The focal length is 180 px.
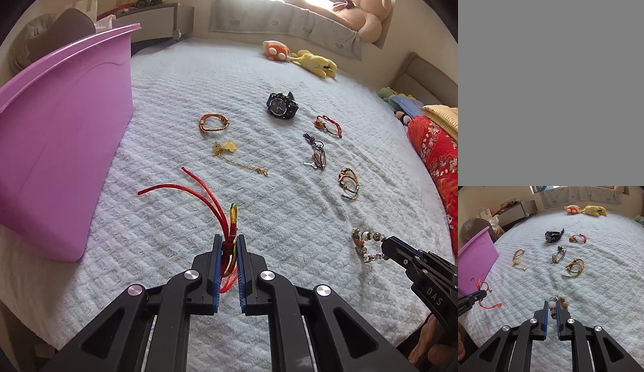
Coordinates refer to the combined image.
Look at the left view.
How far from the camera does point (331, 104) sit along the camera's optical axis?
474 millimetres

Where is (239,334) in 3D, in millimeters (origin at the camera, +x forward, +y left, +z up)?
(127, -10, -136)

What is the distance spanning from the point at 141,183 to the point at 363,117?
0.681 m

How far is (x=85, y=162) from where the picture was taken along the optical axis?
6.02 inches

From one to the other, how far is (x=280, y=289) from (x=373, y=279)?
216mm

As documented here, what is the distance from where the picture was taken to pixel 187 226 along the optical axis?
18.8cm

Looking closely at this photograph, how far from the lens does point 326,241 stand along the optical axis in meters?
0.195

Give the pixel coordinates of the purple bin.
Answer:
(57,150)

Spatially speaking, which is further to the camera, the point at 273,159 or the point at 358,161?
the point at 358,161

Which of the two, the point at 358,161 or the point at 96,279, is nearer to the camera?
the point at 96,279

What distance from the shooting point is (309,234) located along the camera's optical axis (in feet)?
0.649

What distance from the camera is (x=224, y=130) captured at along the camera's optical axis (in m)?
0.300

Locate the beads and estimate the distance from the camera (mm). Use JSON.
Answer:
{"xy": [361, 240], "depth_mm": 192}

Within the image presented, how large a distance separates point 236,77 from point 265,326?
1.833ft

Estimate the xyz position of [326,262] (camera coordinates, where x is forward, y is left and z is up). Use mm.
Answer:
(178, -115, -89)

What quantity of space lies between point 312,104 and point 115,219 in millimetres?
511

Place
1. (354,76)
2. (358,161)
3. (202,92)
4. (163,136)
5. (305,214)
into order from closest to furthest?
(305,214) → (163,136) → (358,161) → (202,92) → (354,76)

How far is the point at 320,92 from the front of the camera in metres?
0.520

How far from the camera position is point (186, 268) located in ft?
0.530
